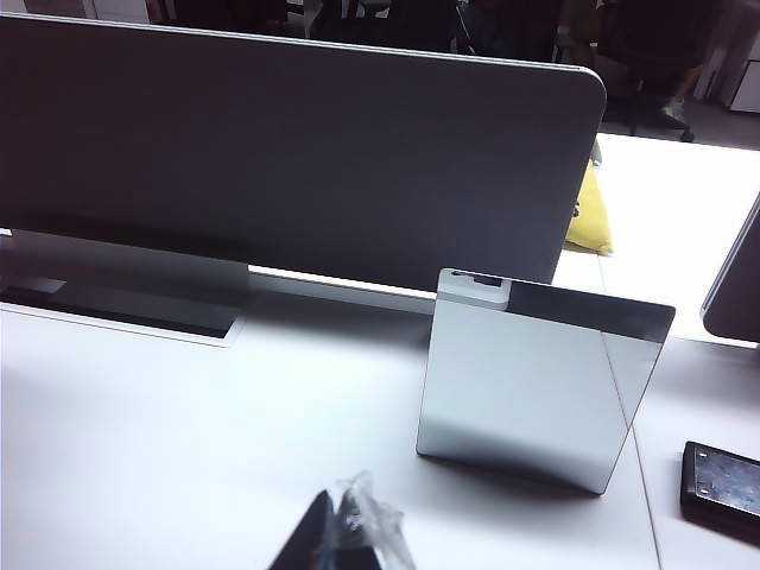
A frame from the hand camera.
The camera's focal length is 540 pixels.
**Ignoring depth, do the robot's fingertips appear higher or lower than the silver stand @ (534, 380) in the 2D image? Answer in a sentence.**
In the 2D image, the robot's fingertips appear lower than the silver stand @ (534, 380).

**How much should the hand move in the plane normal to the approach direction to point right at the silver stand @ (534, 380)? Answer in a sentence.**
It's 14 cm to the right and 26 cm down in the gripper's frame.

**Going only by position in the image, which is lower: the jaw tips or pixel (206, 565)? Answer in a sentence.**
In the image, pixel (206, 565) appears lower than the jaw tips.

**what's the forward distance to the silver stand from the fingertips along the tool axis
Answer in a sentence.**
It's 33 cm.

